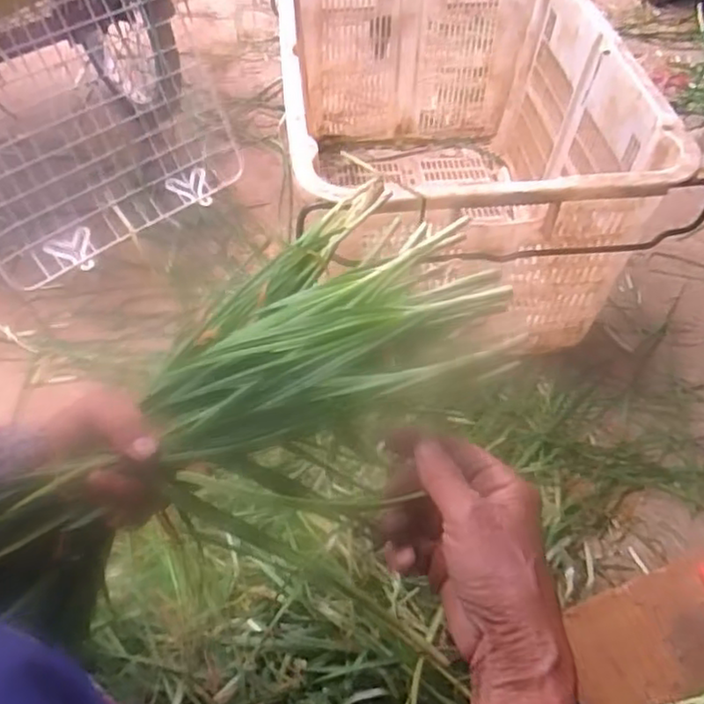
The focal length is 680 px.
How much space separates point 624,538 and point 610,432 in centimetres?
16.5

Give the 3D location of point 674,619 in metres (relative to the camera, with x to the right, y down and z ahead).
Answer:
(0.254, 0.211, 0.556)

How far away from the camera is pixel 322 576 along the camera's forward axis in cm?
75.1

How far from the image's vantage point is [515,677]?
317mm

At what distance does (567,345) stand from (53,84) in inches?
34.99

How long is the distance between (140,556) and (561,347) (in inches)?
26.98

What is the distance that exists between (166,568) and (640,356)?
0.808 metres

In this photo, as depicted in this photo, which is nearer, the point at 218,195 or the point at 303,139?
the point at 303,139

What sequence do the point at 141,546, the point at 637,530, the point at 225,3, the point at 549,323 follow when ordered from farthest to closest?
the point at 225,3
the point at 549,323
the point at 637,530
the point at 141,546

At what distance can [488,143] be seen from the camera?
144.3 centimetres

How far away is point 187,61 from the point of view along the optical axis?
1.713 metres

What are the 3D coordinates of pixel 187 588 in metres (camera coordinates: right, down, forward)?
(-0.175, 0.251, 0.732)

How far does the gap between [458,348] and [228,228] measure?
0.549 meters

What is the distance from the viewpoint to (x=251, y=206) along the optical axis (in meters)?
1.342

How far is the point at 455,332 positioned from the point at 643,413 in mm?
312

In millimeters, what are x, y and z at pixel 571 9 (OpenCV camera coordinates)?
(367, -575, 1135)

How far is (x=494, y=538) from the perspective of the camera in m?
0.347

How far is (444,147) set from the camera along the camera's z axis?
1472 mm

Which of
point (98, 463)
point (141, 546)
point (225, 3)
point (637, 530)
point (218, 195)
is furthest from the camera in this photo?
point (225, 3)

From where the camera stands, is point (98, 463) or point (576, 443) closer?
point (98, 463)

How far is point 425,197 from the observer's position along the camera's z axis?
763 millimetres

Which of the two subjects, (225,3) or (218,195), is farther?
(225,3)

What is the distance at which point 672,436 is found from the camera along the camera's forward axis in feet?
3.359
